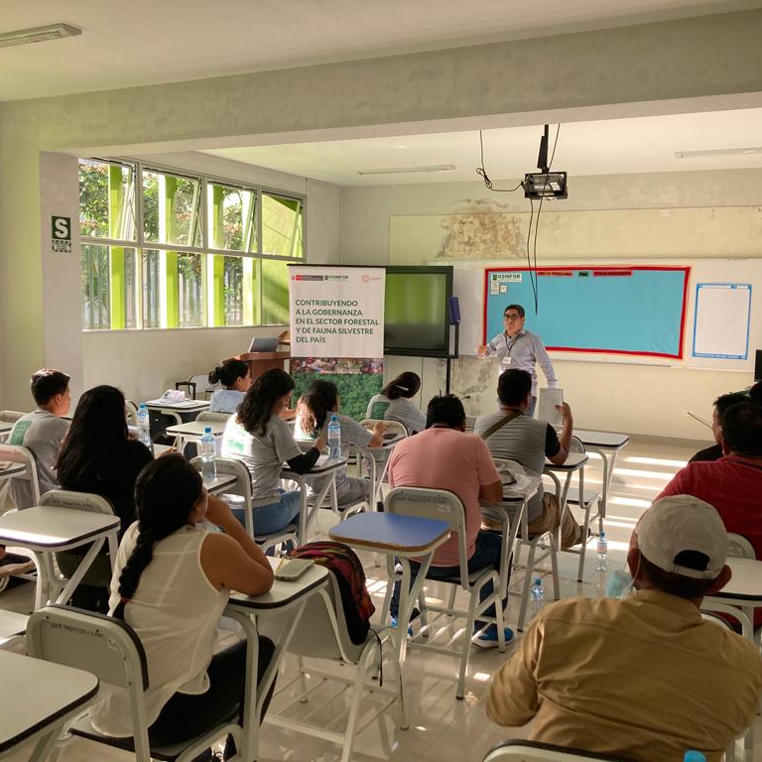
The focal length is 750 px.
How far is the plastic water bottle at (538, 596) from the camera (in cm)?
399.8
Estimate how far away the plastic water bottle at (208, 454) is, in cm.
414.5
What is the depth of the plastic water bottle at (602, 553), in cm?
466.0
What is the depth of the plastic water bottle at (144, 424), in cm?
535.2
